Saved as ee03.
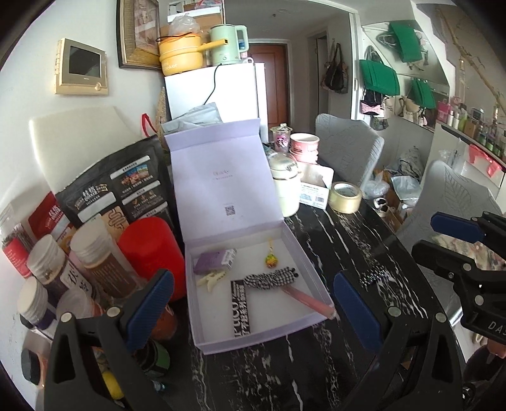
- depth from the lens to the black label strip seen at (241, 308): 0.305 metres
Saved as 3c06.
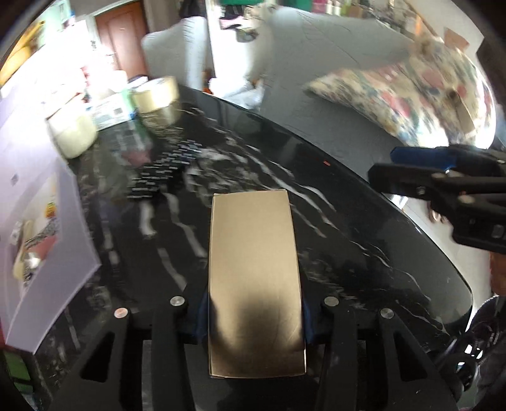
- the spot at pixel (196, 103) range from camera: 0.318 metres
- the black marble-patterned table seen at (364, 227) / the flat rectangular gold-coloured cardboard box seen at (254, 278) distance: 0.129 metres
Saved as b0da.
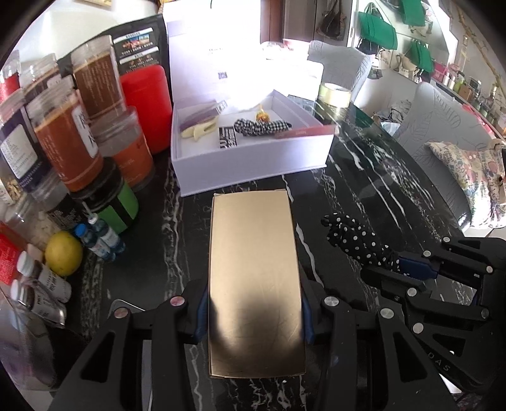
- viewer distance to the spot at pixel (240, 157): 0.230 metres
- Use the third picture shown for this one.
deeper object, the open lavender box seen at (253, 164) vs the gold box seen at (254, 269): The open lavender box
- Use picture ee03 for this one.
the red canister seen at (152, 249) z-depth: 0.263 metres
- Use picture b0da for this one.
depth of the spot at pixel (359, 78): 0.477 metres
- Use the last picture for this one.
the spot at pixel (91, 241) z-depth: 0.147 metres
